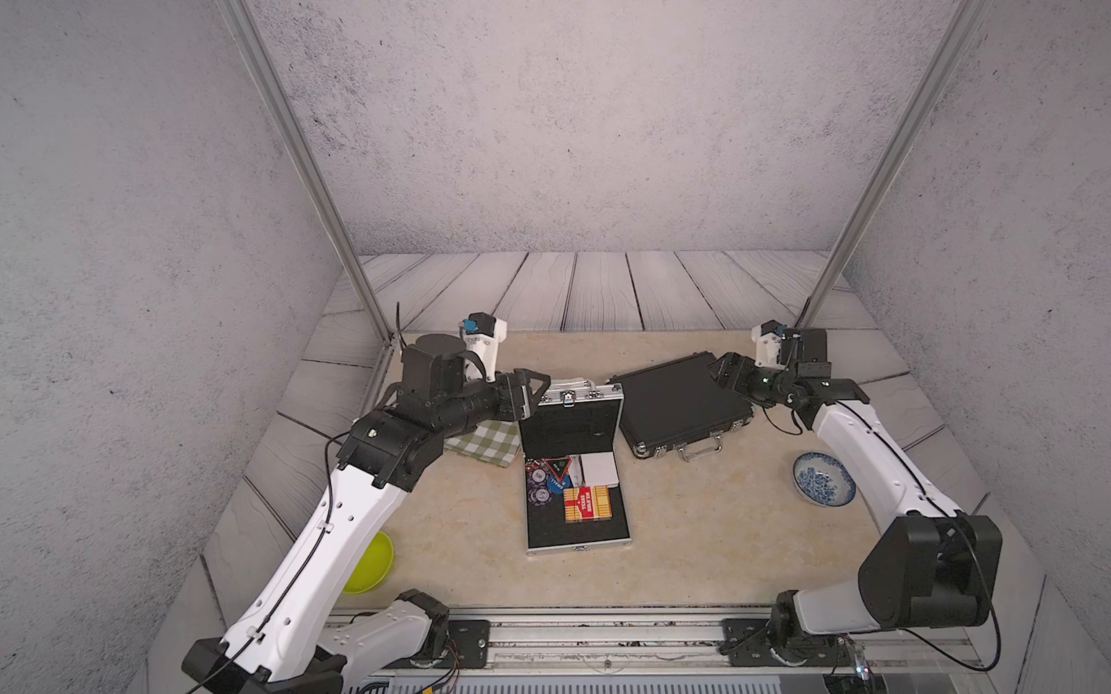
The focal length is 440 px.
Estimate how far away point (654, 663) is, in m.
0.736
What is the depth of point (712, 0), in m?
0.717
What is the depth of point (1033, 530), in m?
0.648
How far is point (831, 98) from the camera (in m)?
0.824
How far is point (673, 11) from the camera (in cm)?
72.7
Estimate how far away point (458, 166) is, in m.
0.922
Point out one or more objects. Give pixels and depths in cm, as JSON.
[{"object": "aluminium front rail", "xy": [592, 646], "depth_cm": 75.7}]
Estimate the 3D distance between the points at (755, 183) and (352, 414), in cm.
109.5
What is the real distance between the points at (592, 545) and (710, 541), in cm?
23.7
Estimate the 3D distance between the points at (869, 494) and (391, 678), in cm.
76.6
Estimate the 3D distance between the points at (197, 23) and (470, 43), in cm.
40.1
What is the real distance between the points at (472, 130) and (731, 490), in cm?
91.3
